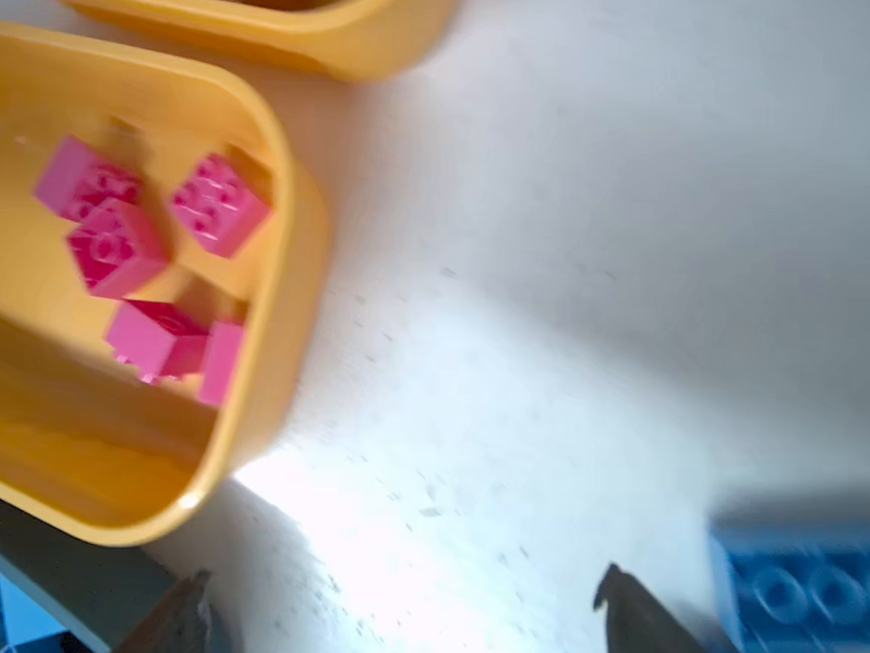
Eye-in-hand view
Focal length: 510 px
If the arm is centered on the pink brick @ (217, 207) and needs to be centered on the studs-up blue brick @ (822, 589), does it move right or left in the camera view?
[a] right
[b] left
[a] right
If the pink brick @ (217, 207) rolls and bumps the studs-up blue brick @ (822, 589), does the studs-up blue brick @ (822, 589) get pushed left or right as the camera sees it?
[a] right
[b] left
[a] right
